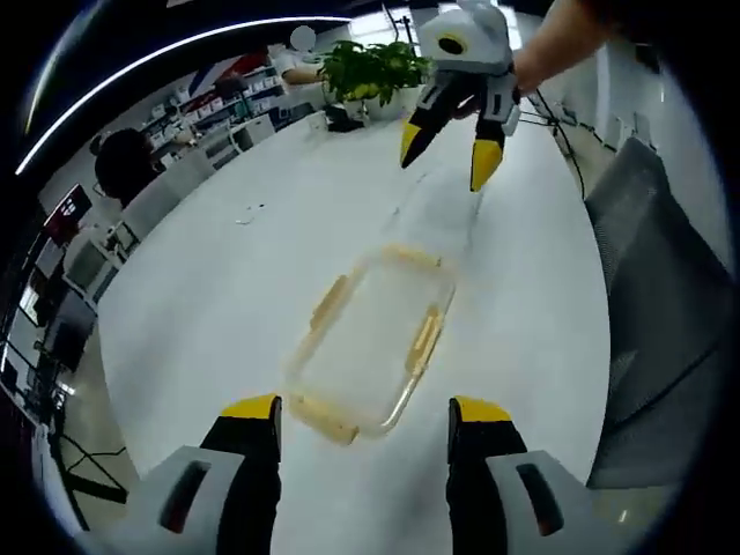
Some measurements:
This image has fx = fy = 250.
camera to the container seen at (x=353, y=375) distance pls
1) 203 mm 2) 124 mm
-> 1)
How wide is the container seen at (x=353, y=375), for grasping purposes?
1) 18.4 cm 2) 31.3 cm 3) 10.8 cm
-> 3)
